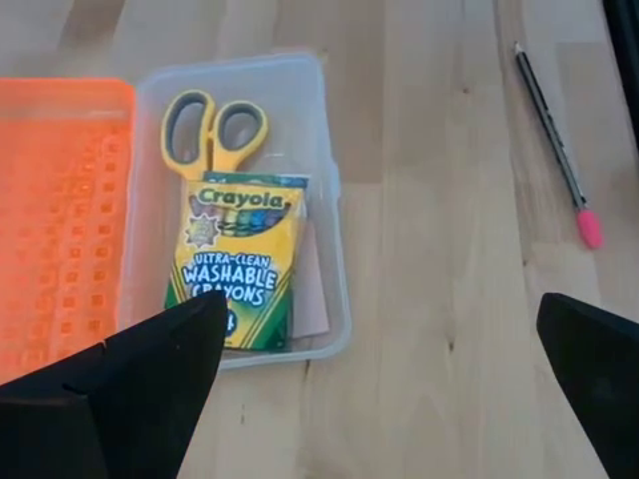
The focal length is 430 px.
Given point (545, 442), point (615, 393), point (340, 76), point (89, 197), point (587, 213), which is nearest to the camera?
point (615, 393)

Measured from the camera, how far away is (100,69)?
0.373 m

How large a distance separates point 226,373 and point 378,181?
0.166 meters

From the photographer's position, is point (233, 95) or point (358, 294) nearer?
point (358, 294)

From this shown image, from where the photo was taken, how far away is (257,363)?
0.848 ft

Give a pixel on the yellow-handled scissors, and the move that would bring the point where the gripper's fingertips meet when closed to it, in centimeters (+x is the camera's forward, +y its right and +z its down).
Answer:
[212, 129], offset (21.4, -9.4, -10.1)

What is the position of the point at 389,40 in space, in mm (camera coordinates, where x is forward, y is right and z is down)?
(363, 60, -169)

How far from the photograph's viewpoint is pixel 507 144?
0.317 m

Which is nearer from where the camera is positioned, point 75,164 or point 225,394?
point 225,394

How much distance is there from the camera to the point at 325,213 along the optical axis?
304 millimetres

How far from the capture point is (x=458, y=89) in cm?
33.9

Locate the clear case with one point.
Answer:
(317, 200)

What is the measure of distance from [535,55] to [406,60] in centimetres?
10.8

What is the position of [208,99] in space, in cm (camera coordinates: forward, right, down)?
(33.0, -8.3, -10.6)

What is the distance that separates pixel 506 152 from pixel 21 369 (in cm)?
35.8

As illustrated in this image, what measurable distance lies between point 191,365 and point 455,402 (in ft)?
0.679

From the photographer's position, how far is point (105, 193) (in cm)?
32.1

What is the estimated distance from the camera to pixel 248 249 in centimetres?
25.2

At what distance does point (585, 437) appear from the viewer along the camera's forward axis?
240mm
